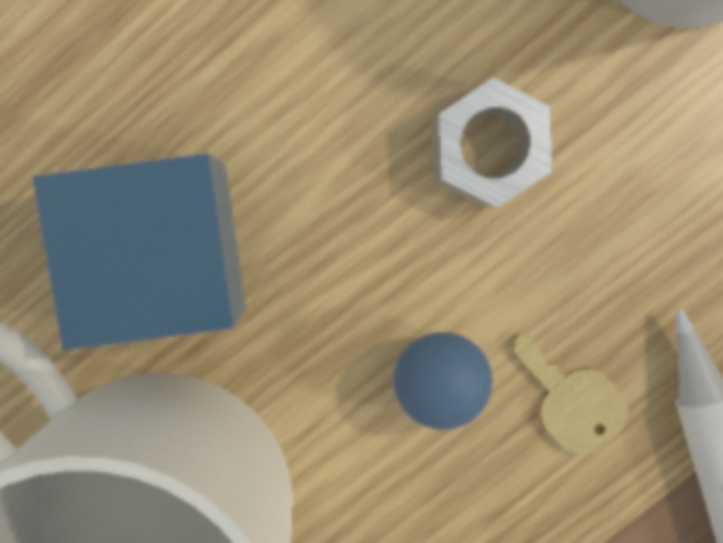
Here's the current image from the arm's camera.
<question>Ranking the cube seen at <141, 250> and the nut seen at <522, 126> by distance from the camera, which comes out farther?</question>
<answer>nut</answer>
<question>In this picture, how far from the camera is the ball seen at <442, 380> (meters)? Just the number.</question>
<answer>0.235</answer>
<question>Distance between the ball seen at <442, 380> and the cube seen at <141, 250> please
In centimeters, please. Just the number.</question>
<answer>9.2</answer>
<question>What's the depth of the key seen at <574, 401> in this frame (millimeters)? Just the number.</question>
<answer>265</answer>
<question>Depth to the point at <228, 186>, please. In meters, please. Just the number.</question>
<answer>0.256</answer>
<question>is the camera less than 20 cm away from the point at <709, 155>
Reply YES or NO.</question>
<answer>NO</answer>
